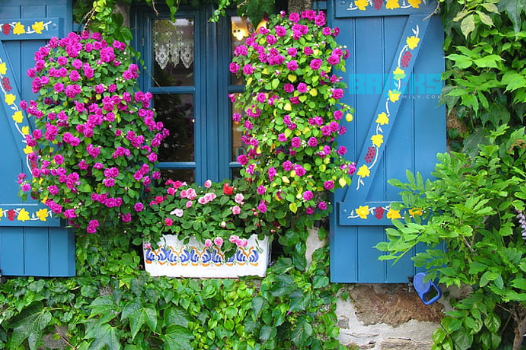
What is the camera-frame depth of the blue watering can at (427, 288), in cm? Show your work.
Edges: (417, 273), (434, 302)
True span parallel to the image plane ≈ 17.7 cm
Apparent span = √((434 - 417)² + (302 - 273)²) = 34 px
Focal length ≈ 540 px
Depth = focal length × true span / apparent span = 540 × 17.7 / 34 = 281.1 cm
